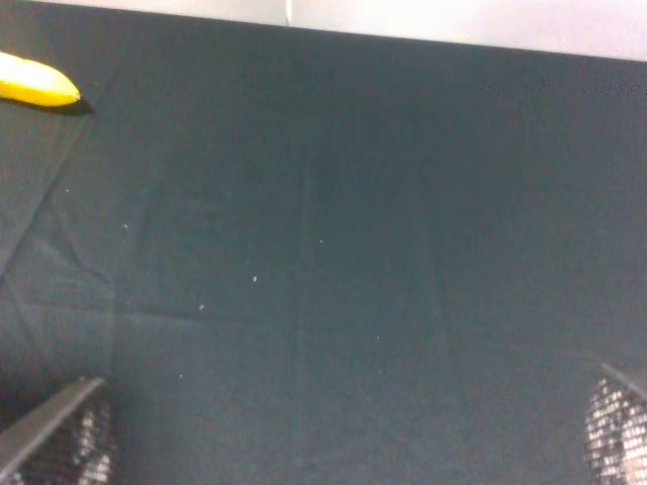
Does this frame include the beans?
no
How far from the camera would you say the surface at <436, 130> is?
565 mm or so.
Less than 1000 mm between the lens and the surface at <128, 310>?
yes
